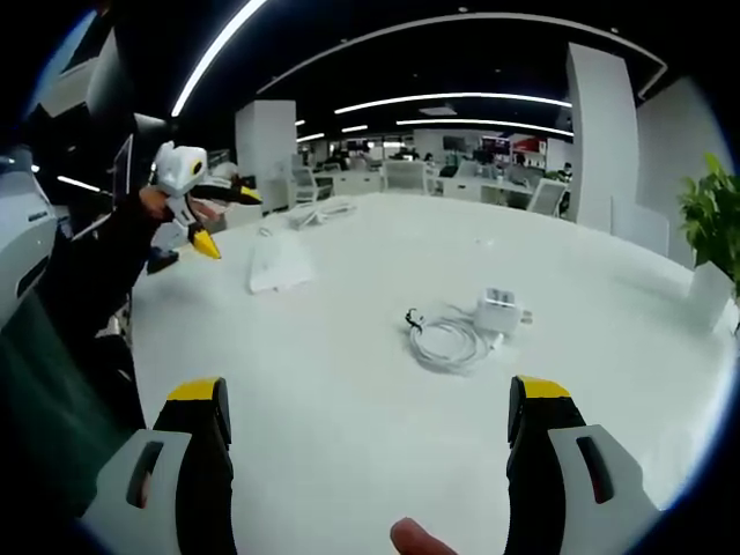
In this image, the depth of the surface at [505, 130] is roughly 394 cm.
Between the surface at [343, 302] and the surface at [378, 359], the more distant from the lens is the surface at [343, 302].
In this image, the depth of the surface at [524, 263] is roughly 38 cm.
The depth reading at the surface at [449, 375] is 19 cm.
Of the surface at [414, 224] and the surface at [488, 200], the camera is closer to the surface at [414, 224].
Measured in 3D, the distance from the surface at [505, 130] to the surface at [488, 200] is 341 cm.
